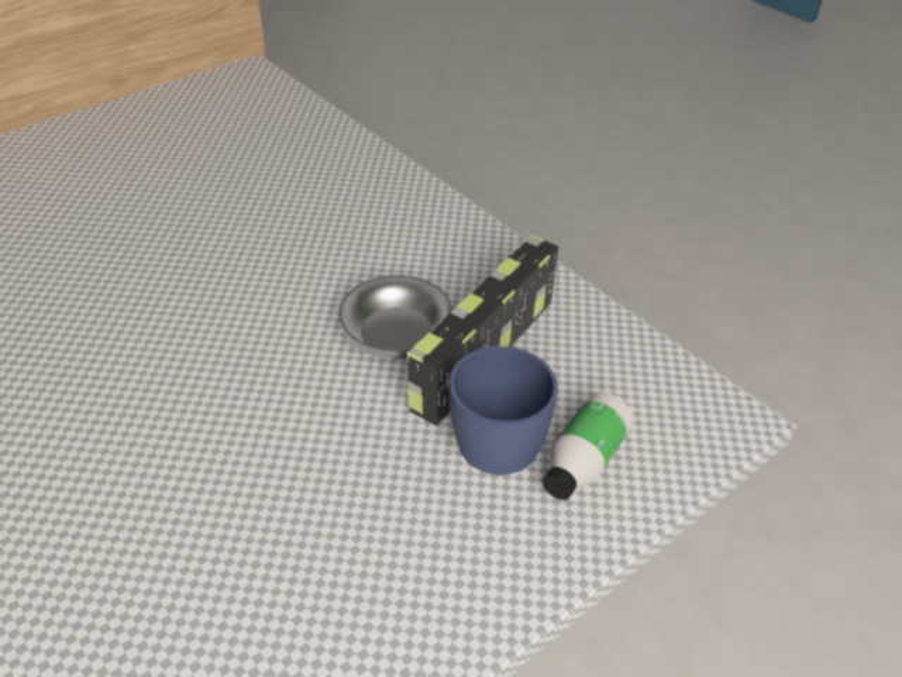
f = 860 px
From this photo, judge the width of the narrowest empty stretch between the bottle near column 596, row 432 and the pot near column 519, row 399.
9 mm

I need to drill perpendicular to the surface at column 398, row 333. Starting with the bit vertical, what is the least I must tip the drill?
0 degrees

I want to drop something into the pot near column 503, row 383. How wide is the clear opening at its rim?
93 mm

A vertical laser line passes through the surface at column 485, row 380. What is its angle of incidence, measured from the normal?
84 degrees

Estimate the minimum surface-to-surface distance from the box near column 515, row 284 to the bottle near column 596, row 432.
116 mm

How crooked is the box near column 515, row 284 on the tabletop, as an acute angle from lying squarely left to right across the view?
55 degrees

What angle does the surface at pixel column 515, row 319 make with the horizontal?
90 degrees

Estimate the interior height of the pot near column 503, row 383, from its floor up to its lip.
83 mm

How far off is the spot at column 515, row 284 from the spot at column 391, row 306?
169 mm

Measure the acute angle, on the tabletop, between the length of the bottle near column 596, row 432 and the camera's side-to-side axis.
57 degrees

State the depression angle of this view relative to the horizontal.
43 degrees

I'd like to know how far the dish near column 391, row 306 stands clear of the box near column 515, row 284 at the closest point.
20 mm

